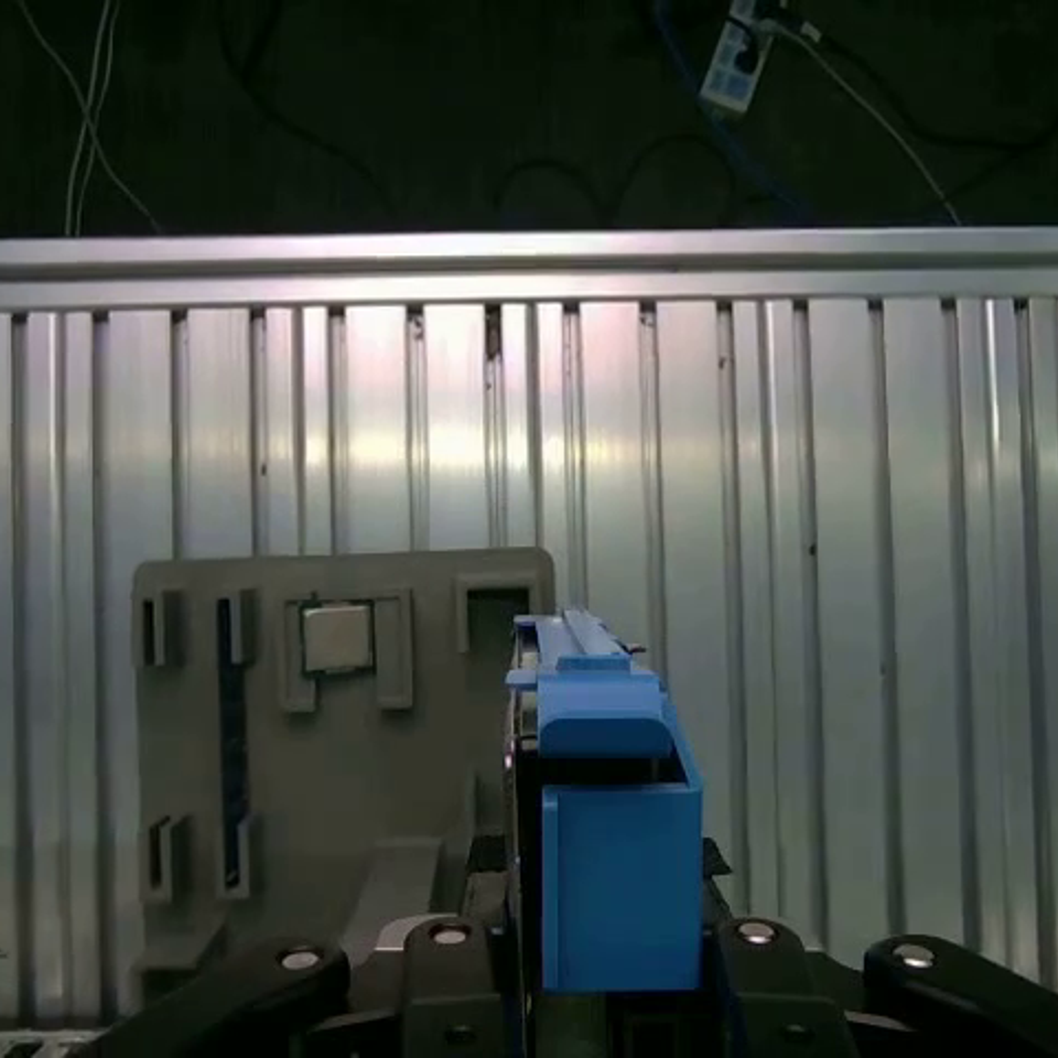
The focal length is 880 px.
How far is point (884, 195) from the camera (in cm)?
132.3
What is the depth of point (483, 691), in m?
0.435
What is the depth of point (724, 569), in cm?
45.1
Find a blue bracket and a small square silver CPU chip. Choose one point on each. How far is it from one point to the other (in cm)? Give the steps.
Blue bracket: at (620, 847), depth ≈ 11.2 cm
Small square silver CPU chip: at (338, 633), depth ≈ 42.5 cm
Gap in the image plane ≈ 10.5 cm
Depth gap = 42.5 − 11.2 = 31.3 cm
Straight-line distance = √(gap in the image plane² + depth gap²) = √(10.5² + 31.3²) = 33.0 cm
